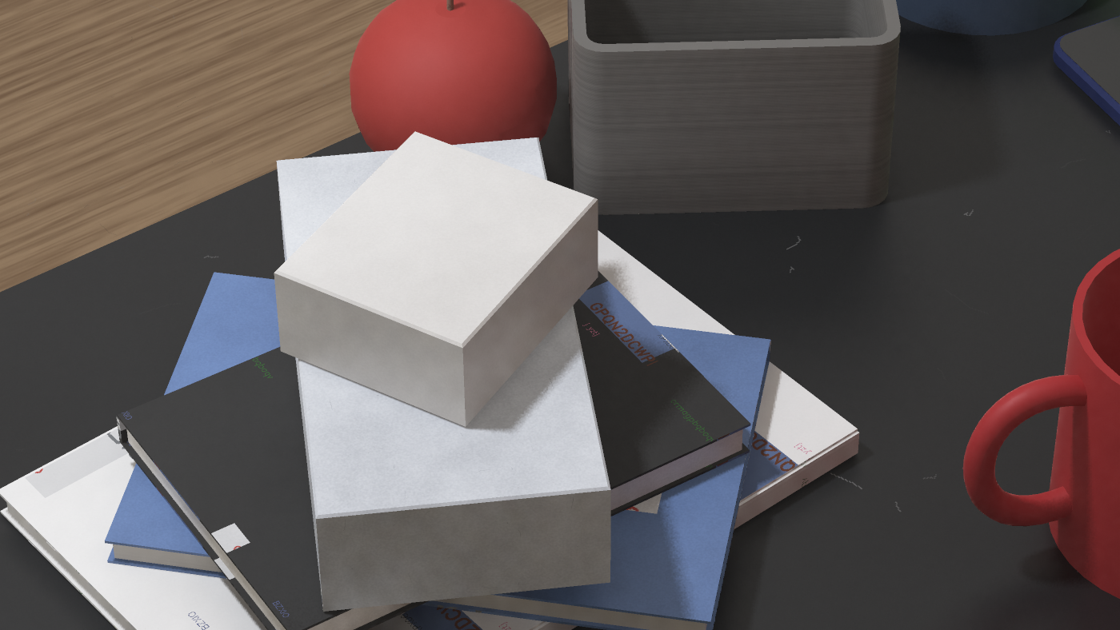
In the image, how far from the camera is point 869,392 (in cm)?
113.7

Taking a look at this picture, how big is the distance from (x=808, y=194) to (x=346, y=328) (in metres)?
0.249

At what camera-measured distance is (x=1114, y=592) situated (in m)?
1.064

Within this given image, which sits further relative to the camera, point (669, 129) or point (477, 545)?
point (669, 129)

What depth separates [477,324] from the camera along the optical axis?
999 mm

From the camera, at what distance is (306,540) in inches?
40.86

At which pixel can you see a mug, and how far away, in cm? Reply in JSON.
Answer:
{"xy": [1078, 440], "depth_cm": 104.4}

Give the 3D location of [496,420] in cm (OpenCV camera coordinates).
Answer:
(-1.9, 3.2, 101.7)

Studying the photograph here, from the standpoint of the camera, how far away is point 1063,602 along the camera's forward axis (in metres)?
1.063

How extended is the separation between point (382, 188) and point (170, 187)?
1.622 meters

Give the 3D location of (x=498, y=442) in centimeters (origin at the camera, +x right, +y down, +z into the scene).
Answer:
(-1.9, 3.9, 101.0)

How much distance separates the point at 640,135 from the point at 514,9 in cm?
6.6

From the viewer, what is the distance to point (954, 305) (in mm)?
1170

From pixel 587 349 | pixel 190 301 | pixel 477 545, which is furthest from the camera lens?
pixel 190 301

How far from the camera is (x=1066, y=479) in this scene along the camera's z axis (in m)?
1.061

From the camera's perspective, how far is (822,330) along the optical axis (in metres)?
1.161

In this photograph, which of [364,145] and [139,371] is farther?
[364,145]

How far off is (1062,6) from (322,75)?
1519 millimetres
